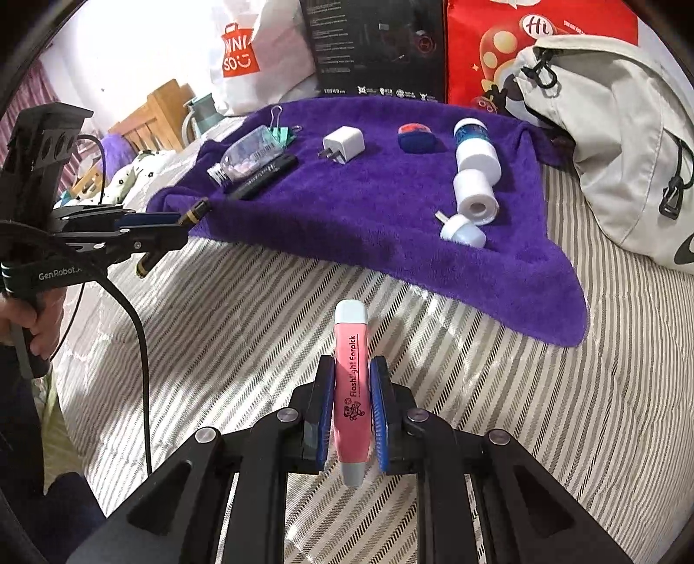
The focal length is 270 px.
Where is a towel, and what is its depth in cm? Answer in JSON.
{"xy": [367, 212], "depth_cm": 19.3}
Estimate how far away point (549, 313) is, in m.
0.117
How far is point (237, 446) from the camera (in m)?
0.067
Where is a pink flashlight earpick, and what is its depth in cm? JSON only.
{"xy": [350, 416], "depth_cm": 10.5}
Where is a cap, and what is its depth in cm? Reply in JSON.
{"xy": [350, 310], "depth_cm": 13.1}
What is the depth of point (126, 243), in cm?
12.0
